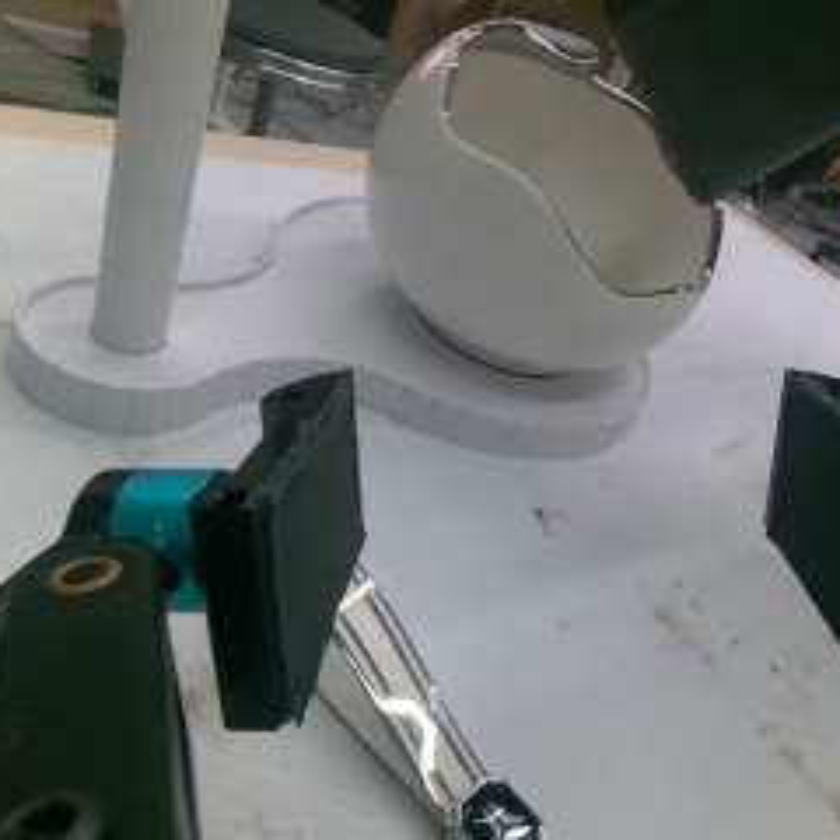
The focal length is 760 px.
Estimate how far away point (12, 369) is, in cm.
20.7
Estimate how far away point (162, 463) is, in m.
0.208
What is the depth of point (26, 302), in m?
0.213
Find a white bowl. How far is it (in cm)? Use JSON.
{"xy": [544, 236], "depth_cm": 23.0}
